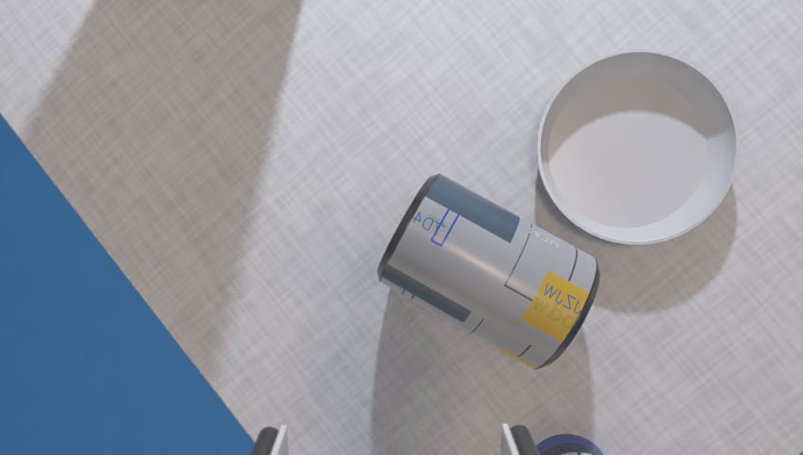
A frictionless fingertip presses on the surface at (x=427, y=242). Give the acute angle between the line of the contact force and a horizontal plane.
89°.
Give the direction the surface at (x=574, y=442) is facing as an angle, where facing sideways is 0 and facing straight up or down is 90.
1°.
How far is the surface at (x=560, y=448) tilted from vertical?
0°.
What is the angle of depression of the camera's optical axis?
85°.
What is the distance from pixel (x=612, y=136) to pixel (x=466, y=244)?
0.135 metres.
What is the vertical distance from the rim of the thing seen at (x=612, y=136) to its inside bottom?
0.020 metres.
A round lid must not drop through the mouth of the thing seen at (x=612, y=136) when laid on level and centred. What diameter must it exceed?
0.114 metres.
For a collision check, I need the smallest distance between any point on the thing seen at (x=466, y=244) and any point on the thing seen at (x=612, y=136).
0.014 metres.
